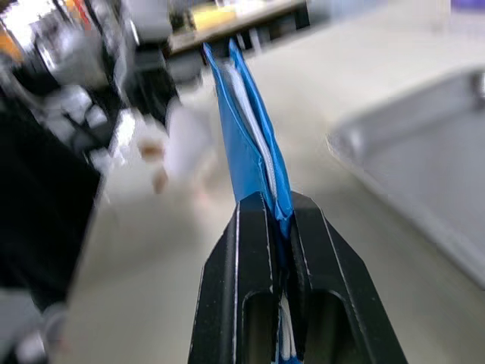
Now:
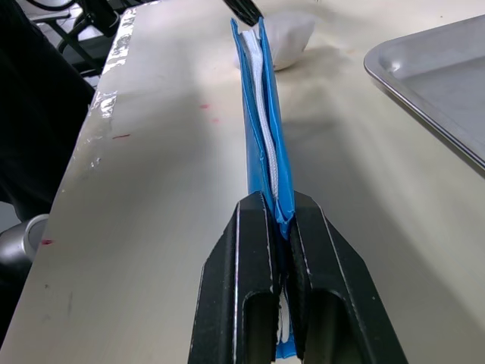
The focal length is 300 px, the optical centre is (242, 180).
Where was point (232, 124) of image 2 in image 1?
[221, 212]
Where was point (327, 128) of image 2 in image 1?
hidden
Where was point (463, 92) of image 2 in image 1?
[416, 160]
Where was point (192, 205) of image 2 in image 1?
[189, 297]
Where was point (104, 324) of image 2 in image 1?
out of view
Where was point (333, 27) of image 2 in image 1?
[303, 106]
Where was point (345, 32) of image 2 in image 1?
[315, 110]
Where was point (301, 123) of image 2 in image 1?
hidden
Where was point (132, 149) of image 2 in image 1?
[136, 245]
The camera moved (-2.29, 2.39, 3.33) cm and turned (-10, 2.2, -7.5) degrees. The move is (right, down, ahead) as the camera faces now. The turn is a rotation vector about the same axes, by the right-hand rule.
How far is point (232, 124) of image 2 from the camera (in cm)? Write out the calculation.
Same point in image 1: (221, 212)
Lens distortion: small
Without the rotation = (221, 212) rotated by (10, -2.2, 7.5) degrees = (209, 156)
Parallax in y = 156 − 124 = 32 px
Pixels from centre = 156 − 180 = -24 px
Depth = (focal length × move down − pixels from centre × move ahead) ÷ parallax = (300 × 2.39 − (-24) × 3.33) ÷ 32 = (717 − (-79.92)) ÷ 32 = 796.92 ÷ 32 = 24.9 cm
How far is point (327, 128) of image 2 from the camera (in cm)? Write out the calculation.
Same point in image 1: hidden, so can't triangulate
Depth by eye ≈ 21.9 cm
